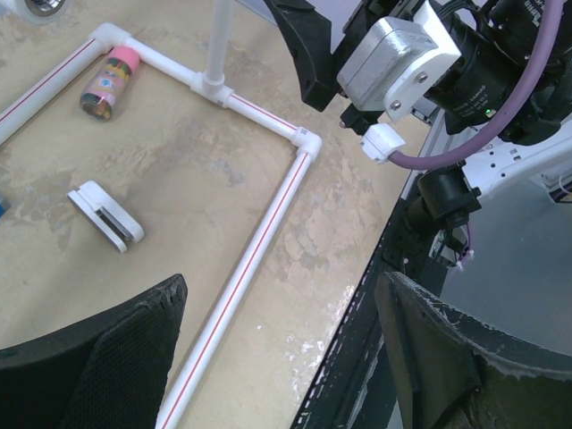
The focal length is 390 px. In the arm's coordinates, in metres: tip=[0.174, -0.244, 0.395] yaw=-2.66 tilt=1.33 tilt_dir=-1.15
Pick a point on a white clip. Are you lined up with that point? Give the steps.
White clip: pixel (93, 201)
Spot straight below the gripper: (217, 378)
Gap right in the image ≈ -0.182 m
Gap up in the image ≈ 0.201 m
Image right, in the arm's axes = (cos(yaw), sin(yaw)) = (cos(-2.66), sin(-2.66)) = (-0.886, -0.463)
Image up, in the arm's axes = (-sin(yaw), cos(yaw)) = (0.463, -0.886)
Move = gap right · image right + gap up · image up = -0.182 · (-0.886, -0.463) + 0.201 · (0.463, -0.886) = (0.254, -0.094) m
Target = tip + move = (0.174, -0.244) + (0.254, -0.094) = (0.428, -0.338) m
Distance to move = √(0.254² + (-0.094)²) = 0.271 m
Lined up (within 0.02 m)? 0.271 ≥ 0.02, so no
